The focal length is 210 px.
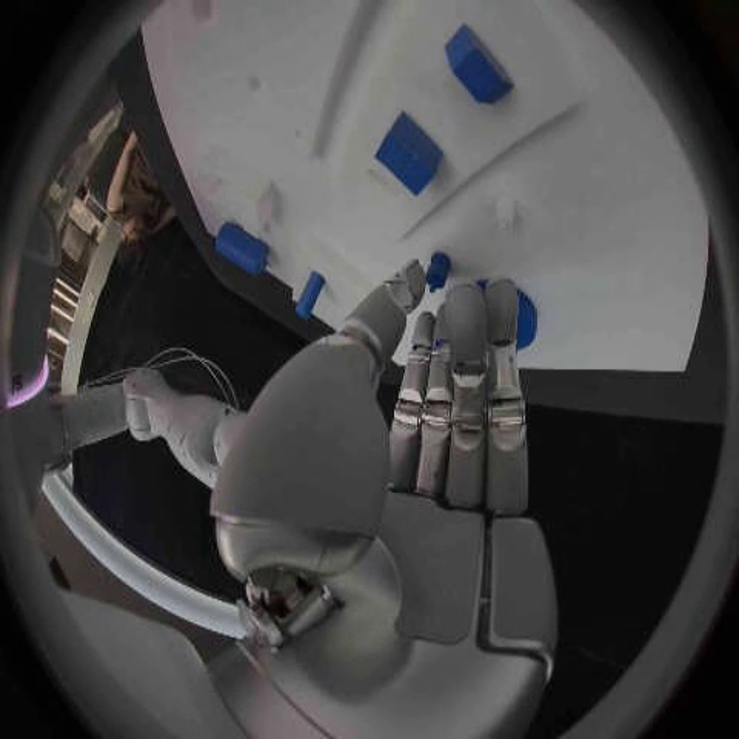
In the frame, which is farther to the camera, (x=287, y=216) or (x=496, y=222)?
(x=287, y=216)

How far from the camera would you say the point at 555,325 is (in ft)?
0.38

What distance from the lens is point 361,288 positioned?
196mm

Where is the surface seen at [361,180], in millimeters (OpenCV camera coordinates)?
(-6, -83, 97)

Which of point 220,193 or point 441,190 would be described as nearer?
point 441,190

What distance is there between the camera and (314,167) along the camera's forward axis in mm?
103

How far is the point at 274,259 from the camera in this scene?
0.789ft

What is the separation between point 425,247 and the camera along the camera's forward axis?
124mm

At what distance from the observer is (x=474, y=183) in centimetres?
7.5

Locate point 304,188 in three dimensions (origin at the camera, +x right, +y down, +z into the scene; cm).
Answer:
(-4.8, -10.2, 12.2)

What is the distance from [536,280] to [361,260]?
0.13 m

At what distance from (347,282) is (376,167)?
4.43 inches

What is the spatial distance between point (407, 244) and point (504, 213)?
66 millimetres

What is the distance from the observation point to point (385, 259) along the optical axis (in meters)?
0.15

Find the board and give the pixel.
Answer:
(601,202)

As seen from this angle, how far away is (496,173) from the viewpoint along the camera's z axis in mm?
65

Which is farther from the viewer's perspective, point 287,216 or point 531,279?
point 287,216
